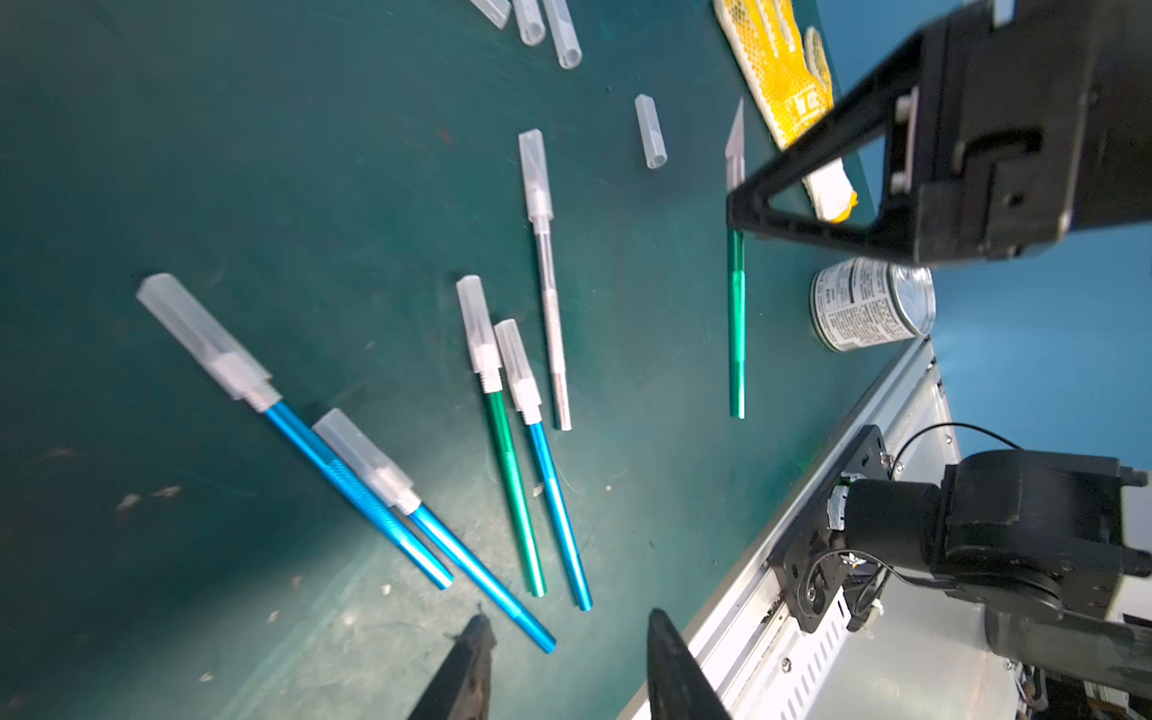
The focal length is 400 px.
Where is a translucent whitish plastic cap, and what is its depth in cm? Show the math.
Position in the image: (357, 451)
Endpoints: (323, 416), (416, 509)
Apparent span = sqrt((416 - 323)^2 + (509 - 416)^2) = 132 px
Physical span ≈ 4.8 cm
Distance = focal length * physical span / apparent span = 400 * 4.8 / 132 = 14.5 cm
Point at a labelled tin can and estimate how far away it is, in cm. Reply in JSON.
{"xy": [873, 298], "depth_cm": 31.0}
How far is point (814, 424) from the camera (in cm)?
33.5
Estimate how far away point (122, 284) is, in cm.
12.5
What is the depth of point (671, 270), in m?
0.255
